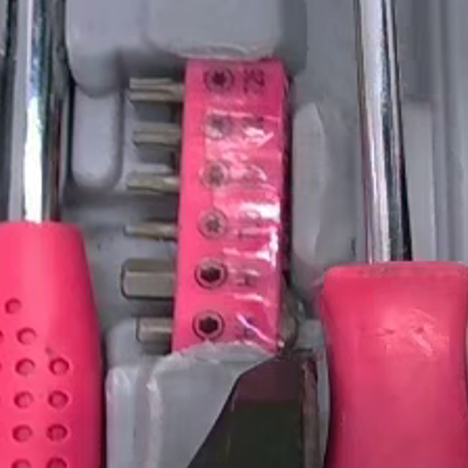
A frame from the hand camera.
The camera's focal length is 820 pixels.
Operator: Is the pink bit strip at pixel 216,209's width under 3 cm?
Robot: Yes
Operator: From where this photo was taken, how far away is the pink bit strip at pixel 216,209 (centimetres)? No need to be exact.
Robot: Approximately 12 cm.
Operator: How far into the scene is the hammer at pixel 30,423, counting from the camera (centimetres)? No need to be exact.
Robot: I'd say 11 cm.
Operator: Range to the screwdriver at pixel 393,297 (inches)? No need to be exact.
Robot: The depth is 4 in.
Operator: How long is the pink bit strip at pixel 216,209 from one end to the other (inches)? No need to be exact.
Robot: Best guess, 2 in.
